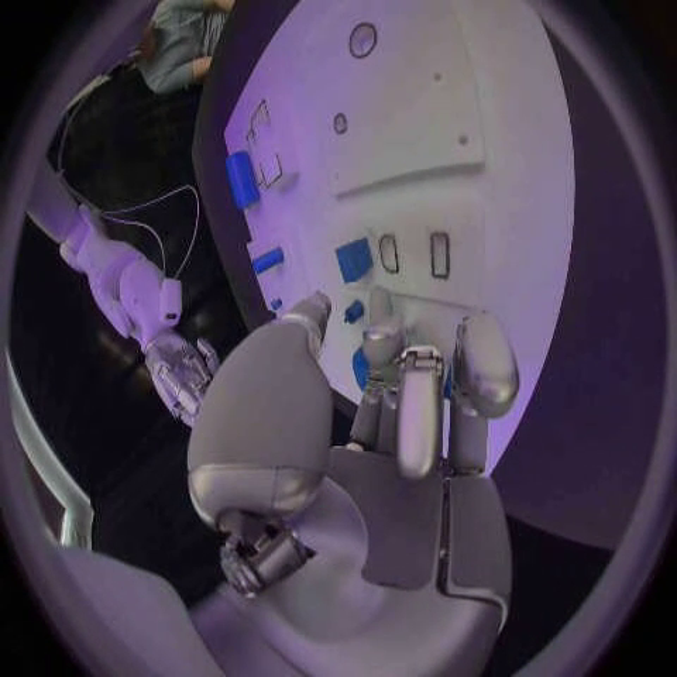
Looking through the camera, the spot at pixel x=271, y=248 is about 25 centimetres away.
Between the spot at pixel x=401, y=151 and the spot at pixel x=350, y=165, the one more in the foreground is the spot at pixel x=401, y=151.
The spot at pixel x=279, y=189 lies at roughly 19 centimetres from the camera.
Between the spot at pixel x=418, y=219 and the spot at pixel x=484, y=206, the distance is 4 centimetres.
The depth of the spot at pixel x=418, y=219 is 11 centimetres.
